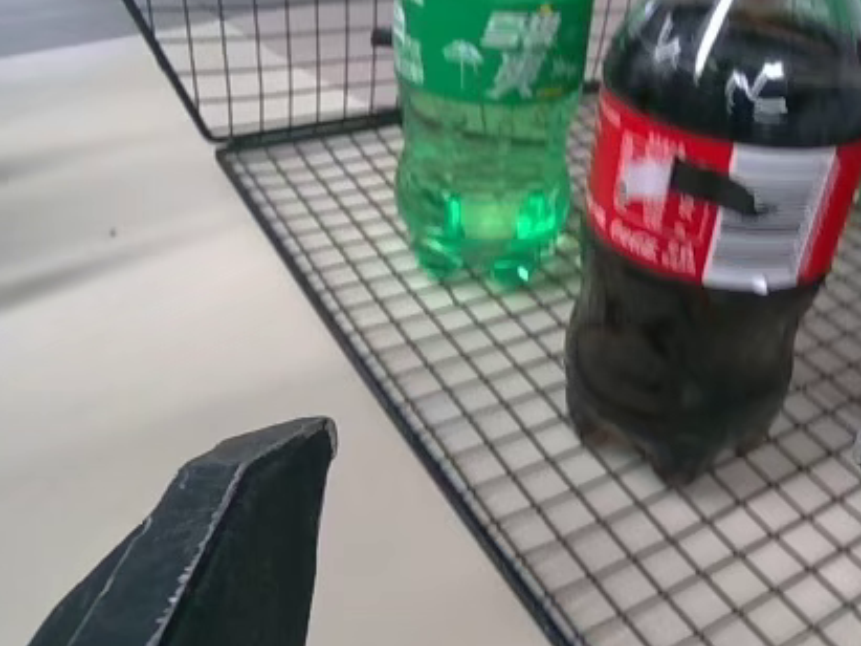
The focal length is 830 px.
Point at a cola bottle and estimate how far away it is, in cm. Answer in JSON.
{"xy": [742, 95], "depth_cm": 17.1}
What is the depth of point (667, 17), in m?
0.178
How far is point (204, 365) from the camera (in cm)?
26.5
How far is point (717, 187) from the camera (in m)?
0.180
